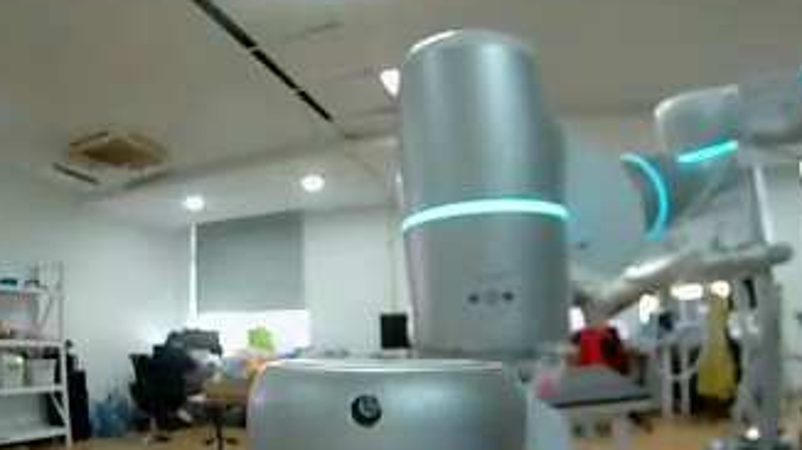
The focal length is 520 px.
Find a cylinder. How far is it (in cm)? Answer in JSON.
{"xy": [478, 136], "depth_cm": 27.6}
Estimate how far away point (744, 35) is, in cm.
257.0
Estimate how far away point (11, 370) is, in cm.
352.5
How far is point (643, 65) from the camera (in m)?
3.099
